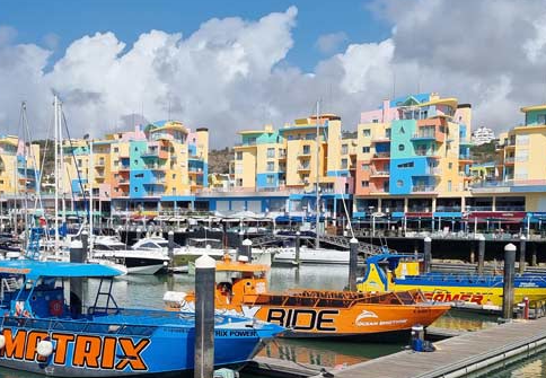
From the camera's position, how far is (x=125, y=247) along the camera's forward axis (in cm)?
5712

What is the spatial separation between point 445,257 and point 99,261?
113ft

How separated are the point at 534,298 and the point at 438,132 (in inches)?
1827

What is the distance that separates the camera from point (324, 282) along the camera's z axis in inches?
1918

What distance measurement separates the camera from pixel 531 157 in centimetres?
7557

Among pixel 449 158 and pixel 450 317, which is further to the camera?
pixel 449 158

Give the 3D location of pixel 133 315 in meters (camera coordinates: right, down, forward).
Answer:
(-4.34, 3.94, 20.98)

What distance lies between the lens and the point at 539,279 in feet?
109

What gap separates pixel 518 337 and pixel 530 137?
2254 inches

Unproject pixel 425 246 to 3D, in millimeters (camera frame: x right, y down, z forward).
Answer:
(9943, 3747, 43852)

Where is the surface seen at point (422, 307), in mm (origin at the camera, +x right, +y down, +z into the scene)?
(5296, 4198, 23818)

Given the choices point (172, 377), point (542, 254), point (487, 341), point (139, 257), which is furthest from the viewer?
point (542, 254)

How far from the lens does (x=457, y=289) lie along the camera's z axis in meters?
33.3

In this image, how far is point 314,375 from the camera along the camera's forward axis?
1800 centimetres

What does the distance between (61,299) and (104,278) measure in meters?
1.42

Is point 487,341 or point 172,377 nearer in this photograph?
point 172,377

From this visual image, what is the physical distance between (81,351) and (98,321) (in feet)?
5.38

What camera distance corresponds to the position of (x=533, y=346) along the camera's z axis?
76.0 feet

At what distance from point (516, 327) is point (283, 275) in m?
28.9

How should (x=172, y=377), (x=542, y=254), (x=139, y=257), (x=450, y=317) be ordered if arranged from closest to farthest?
1. (x=172, y=377)
2. (x=450, y=317)
3. (x=139, y=257)
4. (x=542, y=254)

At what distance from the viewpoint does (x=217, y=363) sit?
59.3ft

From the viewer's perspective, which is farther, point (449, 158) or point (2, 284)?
point (449, 158)

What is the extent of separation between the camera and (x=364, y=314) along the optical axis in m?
24.0
